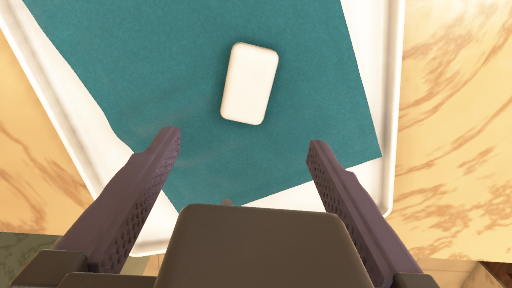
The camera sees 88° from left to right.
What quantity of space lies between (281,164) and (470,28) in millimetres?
253

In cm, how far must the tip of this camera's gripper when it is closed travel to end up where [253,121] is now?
10.0

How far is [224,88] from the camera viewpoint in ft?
0.843

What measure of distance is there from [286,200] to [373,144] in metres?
0.137

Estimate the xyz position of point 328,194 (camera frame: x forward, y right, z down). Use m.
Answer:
(0.129, 0.035, 0.025)

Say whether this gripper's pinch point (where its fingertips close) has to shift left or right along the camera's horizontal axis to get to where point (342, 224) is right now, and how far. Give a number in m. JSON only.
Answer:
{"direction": "right", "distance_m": 0.023}

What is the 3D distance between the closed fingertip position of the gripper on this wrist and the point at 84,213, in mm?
98

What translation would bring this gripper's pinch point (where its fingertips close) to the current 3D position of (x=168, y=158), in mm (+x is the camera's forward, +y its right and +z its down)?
(-31, -39, 7)

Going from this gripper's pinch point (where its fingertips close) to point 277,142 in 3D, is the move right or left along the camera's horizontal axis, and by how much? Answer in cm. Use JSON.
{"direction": "right", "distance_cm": 3.1}

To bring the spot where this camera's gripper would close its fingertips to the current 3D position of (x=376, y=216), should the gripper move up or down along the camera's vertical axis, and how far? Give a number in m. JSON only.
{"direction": "down", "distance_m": 0.028}

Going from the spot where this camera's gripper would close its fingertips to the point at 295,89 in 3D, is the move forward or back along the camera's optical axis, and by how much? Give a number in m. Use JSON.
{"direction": "forward", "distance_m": 0.105}

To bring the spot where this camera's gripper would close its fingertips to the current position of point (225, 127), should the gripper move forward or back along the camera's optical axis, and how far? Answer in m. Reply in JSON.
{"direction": "forward", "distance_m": 0.120}

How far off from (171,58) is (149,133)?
0.086m

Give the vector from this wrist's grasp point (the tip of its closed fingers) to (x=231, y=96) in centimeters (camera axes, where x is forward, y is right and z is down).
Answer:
(8.5, -1.7, -4.6)

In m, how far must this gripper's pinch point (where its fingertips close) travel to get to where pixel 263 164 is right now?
0.147

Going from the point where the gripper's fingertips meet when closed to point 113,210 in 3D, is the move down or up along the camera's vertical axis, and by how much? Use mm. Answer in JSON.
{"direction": "down", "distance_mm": 22}

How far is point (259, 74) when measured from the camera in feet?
0.806

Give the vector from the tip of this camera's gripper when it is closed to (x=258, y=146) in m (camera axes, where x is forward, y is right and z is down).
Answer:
(0.134, 0.010, 0.002)

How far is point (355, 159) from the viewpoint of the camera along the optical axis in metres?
0.312

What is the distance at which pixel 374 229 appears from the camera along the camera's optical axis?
0.096 meters
